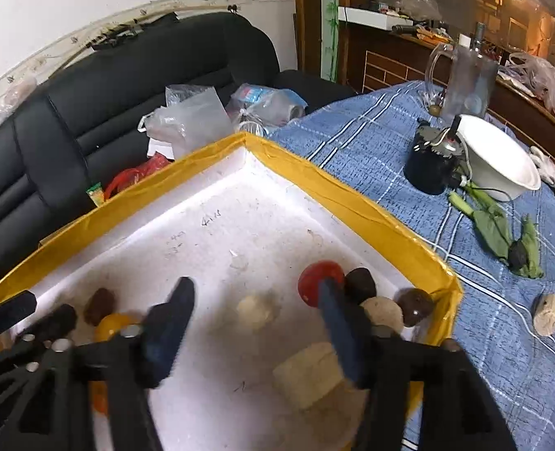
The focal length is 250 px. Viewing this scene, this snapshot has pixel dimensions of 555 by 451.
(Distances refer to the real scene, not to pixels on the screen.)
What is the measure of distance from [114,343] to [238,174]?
19.7 cm

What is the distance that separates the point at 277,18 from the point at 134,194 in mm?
1372

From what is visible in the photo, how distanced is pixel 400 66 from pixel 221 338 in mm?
960

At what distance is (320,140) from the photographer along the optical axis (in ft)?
0.93

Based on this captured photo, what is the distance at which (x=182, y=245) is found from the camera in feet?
0.62

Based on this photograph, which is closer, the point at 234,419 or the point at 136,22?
the point at 234,419

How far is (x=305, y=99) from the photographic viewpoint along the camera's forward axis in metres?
0.84

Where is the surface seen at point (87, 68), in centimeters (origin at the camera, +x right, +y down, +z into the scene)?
(-58.9, -49.7, 51.3)

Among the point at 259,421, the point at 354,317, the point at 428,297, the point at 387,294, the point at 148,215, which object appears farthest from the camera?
the point at 148,215

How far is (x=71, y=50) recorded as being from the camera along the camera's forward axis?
1.704 feet

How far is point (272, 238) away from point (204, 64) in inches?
33.61

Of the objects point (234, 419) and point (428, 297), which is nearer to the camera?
point (234, 419)

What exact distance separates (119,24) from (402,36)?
1025 millimetres

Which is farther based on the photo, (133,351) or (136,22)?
(136,22)

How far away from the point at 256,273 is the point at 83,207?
754mm

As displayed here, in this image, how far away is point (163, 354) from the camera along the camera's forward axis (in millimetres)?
64

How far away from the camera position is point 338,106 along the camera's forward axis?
345 millimetres

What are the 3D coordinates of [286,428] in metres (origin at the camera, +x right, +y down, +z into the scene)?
(0.008, 0.120, 0.115)

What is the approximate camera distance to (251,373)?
136 millimetres

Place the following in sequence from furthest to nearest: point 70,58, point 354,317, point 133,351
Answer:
point 70,58 > point 354,317 > point 133,351

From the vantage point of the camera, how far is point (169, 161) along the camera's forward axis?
1.742 ft

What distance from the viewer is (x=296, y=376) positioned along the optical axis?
0.12 m

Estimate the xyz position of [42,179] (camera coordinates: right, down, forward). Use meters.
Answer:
(-0.720, -0.138, 0.521)
